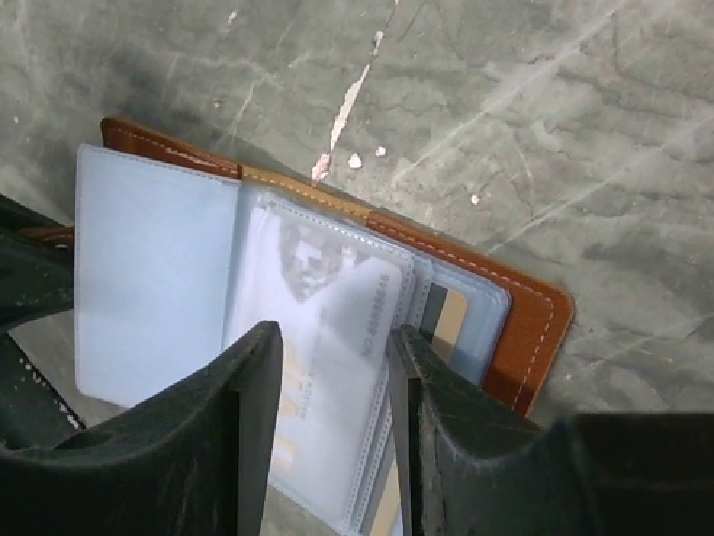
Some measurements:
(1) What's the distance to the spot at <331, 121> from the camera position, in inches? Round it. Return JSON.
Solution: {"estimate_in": 6}
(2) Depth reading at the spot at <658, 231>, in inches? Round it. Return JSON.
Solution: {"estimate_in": 5}
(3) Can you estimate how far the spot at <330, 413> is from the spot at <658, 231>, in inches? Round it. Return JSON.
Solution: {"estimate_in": 4}
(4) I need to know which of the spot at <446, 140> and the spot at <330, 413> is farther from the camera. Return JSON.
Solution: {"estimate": "spot at <330, 413>"}
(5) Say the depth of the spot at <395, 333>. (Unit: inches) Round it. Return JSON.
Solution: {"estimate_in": 6}
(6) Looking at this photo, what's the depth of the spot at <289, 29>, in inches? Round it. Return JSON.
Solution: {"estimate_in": 6}
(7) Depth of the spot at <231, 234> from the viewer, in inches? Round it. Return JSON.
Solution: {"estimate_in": 7}
